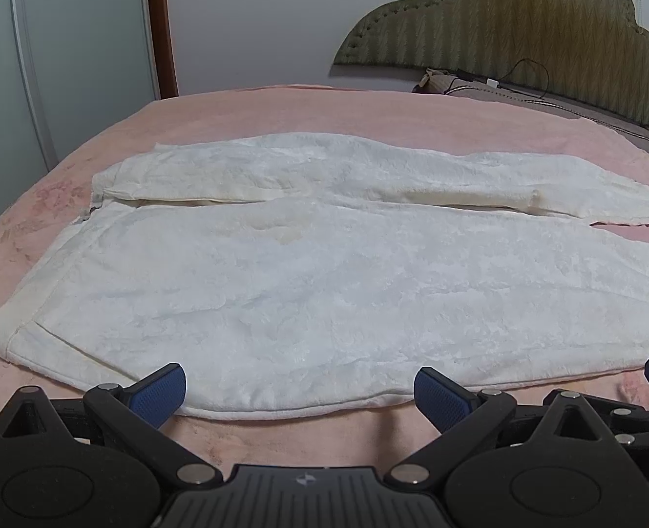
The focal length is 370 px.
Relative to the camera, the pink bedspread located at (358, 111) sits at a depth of 59cm.
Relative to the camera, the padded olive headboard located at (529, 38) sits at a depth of 120cm.
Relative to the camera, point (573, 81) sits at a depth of 127cm.
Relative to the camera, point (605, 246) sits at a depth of 27cm.
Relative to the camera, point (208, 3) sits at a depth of 122cm.
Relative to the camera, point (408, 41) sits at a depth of 129cm.
